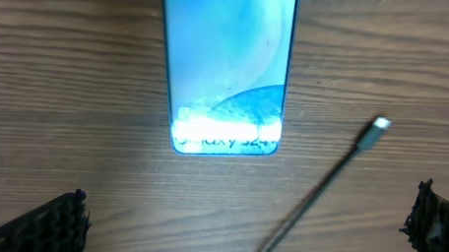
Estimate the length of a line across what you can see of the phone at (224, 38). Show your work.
Real span ≈ 7.3 cm
Edge pixels: (166, 38), (292, 38)
Span in the image = 292 - 166 = 126 px
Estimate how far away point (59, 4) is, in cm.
18.0
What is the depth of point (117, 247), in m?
0.283
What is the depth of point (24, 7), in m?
0.179
